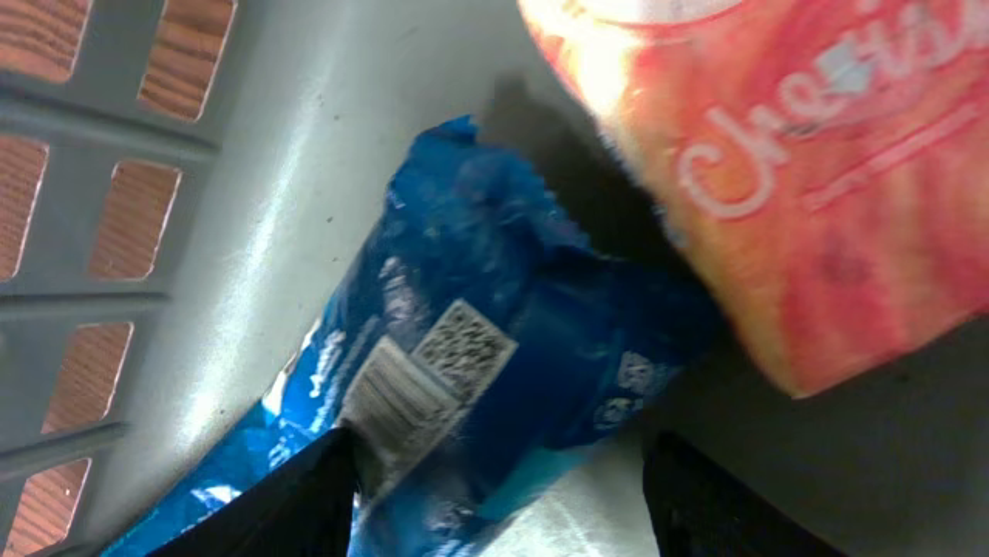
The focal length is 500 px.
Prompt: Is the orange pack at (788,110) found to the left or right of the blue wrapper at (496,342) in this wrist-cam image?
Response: Right

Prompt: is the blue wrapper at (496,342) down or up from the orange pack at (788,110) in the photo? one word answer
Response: Down

